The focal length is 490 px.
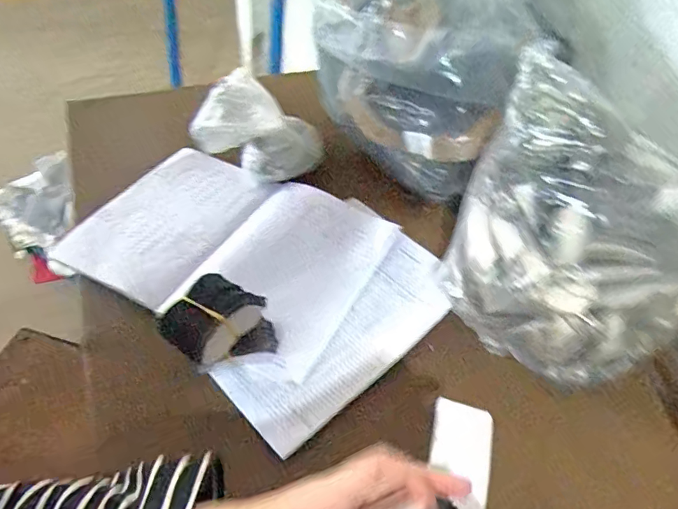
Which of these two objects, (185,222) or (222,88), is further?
(222,88)

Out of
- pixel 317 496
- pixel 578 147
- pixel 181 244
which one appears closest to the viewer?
pixel 317 496

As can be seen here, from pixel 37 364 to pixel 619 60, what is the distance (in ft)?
2.923

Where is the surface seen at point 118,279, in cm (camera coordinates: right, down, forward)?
(-24.0, 2.8, 52.2)

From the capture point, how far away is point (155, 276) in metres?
0.533

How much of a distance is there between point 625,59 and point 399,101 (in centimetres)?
28.8

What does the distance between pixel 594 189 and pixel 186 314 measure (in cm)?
37.7

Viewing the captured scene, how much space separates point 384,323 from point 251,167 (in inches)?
10.82

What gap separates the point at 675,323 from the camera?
0.441 meters

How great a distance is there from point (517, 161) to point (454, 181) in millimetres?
160

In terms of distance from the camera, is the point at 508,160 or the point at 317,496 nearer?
the point at 317,496

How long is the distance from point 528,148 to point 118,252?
1.477ft

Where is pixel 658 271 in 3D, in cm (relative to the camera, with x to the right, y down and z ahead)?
(27.8, 1.5, 43.4)

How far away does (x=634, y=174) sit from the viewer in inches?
17.00

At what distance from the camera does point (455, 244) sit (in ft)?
1.717

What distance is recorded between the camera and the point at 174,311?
44.0 cm

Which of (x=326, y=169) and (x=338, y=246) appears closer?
(x=338, y=246)

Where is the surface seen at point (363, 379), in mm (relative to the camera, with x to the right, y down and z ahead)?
(24, 123, 480)

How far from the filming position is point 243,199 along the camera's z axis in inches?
24.79

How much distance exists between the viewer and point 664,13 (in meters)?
0.591

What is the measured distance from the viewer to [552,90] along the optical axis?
446 millimetres

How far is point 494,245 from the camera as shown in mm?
486

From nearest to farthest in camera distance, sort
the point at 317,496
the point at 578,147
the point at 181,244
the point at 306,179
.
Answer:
the point at 317,496 → the point at 578,147 → the point at 181,244 → the point at 306,179
